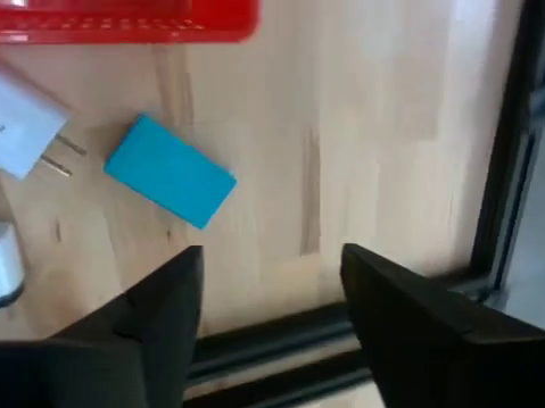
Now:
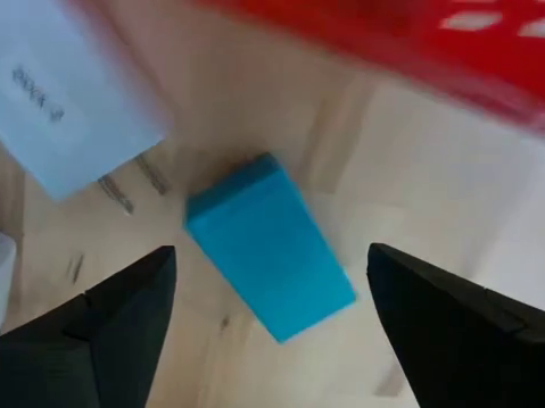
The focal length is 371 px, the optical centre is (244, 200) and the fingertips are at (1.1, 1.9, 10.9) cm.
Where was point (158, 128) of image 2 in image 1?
[60, 116]
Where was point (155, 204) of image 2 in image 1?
[83, 165]
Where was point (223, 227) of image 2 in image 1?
[128, 162]
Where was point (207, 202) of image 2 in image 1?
[112, 150]
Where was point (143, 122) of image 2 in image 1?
[48, 115]
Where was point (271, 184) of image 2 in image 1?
[142, 127]
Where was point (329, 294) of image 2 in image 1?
[218, 185]
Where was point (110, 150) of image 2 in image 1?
[38, 137]
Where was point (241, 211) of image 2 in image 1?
[132, 148]
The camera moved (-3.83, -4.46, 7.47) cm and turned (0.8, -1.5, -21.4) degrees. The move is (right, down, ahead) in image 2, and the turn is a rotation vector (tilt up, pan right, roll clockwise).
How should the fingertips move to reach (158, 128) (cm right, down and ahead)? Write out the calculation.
Match in image 1: (60, 116)
Lens distortion: small
With the camera's turn undone = (60, 116) rotated by (-0.8, 1.5, 21.4) degrees = (114, 64)
Shift in y = 64 - 128 = -64 px
Pixels from centre = 64 - 200 = -136 px
Depth = (focal length * move down - pixels from centre * move ahead) / shift = (371 * (-4.46) - (-136) * 7.47) / (-64) = (-1654.66 - (-1015.92)) / (-64) = -638.74 / (-64) = 10.0 cm
Right of the camera = (x - centre x) * depth / focal length = (158 - 244) * 10.0 / 371 = -2.3 cm
Down from the camera = (y - centre y) * depth / focal length = (128 - 200) * 10.0 / 371 = -1.9 cm
Offset = (right, down, depth) - fingertips = (-2.3, -1.9, 10.0) - (1.1, 1.9, 10.9) = (-3.4, -3.8, -0.9) cm
Is that point where the fingertips would close? no
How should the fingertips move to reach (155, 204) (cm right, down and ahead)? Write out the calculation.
Match in image 1: (83, 165)
Lens distortion: small
With the camera's turn undone = (83, 165) rotated by (-0.8, 1.5, 21.4) degrees = (117, 117)
Shift in y = 117 - 204 = -87 px
Pixels from centre = 117 - 200 = -83 px
Depth = (focal length * move down - pixels from centre * move ahead) / shift = (371 * (-4.46) - (-83) * 7.47) / (-87) = (-1654.66 - (-620.01)) / (-87) = -1034.65 / (-87) = 11.9 cm
Right of the camera = (x - centre x) * depth / focal length = (155 - 244) * 11.9 / 371 = -2.9 cm
Down from the camera = (y - centre y) * depth / focal length = (204 - 200) * 11.9 / 371 = 0.1 cm
Offset = (right, down, depth) - fingertips = (-2.9, 0.1, 11.9) - (1.1, 1.9, 10.9) = (-4.0, -1.8, 1.0) cm
Is that point where the fingertips would close? maybe
